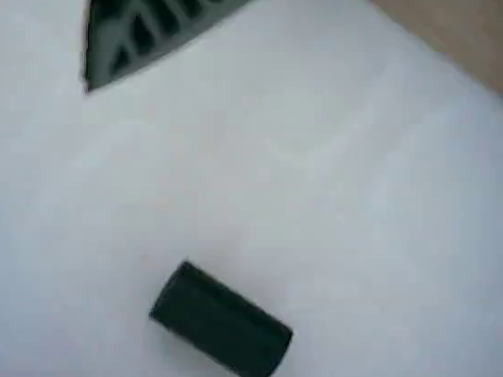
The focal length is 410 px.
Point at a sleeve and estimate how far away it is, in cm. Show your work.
Position in the image: (220, 322)
Edges: (164, 286), (281, 362)
Apparent span = √((281 - 164)² + (362 - 286)²) = 140 px
Physical span ≈ 7.7 cm
Distance = focal length × physical span / apparent span = 410 × 7.7 / 140 = 22.6 cm
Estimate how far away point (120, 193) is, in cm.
25.3
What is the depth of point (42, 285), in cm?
25.5
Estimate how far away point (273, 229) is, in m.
0.261
